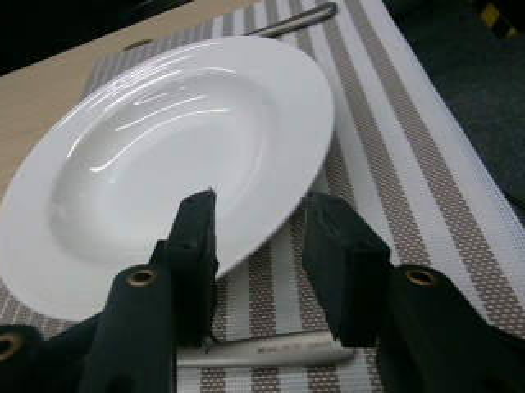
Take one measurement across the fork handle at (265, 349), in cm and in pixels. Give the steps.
Physical span ≈ 1.1 cm
Endpoints: (265, 338), (266, 365)
Span in the image = √((266 − 265)² + (365 − 338)²) = 27 px
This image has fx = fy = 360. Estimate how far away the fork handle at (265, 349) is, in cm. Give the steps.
Depth = focal length × physical span / span in the image = 360 × 1.1 / 27 = 14.7 cm
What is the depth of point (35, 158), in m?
0.253
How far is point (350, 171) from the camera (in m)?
0.192
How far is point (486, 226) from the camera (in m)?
0.149
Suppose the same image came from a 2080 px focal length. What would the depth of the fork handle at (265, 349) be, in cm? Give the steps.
Depth = focal length × physical span / span in the image = 2080 × 1.1 / 27 = 84.7 cm
